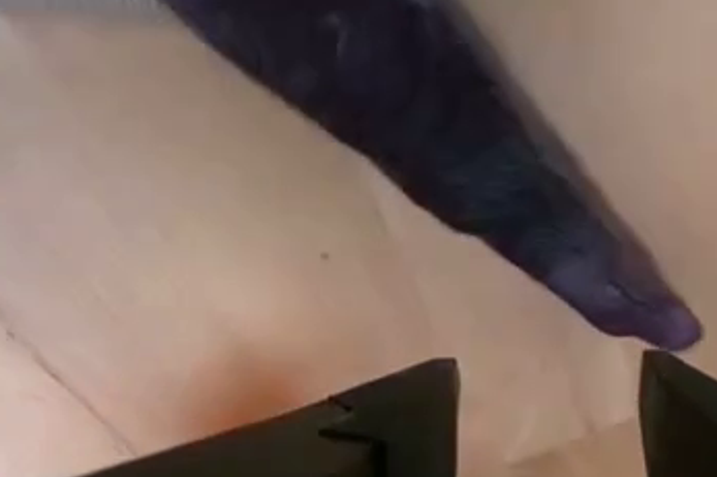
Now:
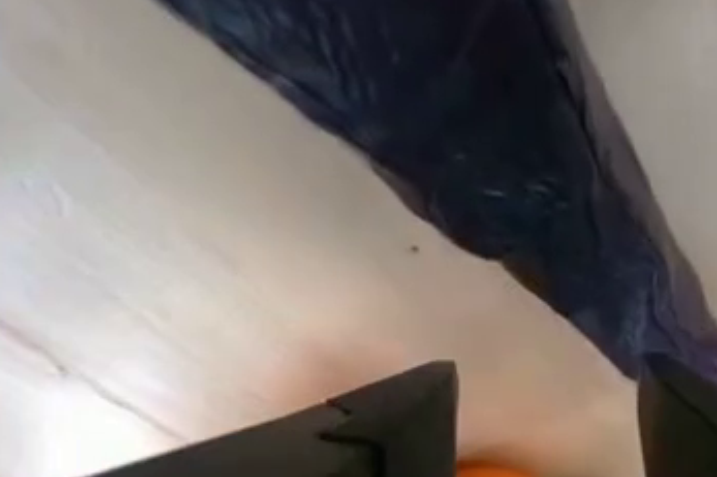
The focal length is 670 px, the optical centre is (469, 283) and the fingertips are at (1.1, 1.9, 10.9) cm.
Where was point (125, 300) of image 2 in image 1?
[84, 277]
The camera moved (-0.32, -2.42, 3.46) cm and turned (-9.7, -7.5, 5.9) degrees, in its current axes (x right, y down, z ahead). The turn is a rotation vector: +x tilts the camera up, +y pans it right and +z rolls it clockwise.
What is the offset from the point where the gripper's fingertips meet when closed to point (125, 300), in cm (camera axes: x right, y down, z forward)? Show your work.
Match in image 1: (84, 277)
Lens distortion: small
With the camera's turn undone = (84, 277) rotated by (9.7, 7.5, -5.9) degrees = (185, 200)
Parallax in y = 200 - 300 = -100 px
Pixels from centre = 200 - 283 = -83 px
Depth = (focal length × move down - pixels from centre × move ahead) / parallax = (670 × (-2.42) - (-83) × 3.46) / (-100) = (-1621.4 - (-287.18)) / (-100) = -1334.22 / (-100) = 13.3 cm
Right of the camera = (x - centre x) × depth / focal length = (125 - 469) × 13.3 / 670 = -6.8 cm
Down from the camera = (y - centre y) × depth / focal length = (300 - 283) × 13.3 / 670 = 0.3 cm
From the fingertips = (right, down, depth) - fingertips = (-6.8, 0.3, 13.3) - (1.1, 1.9, 10.9) = (-7.9, -1.6, 2.4) cm
Between the fingers? no
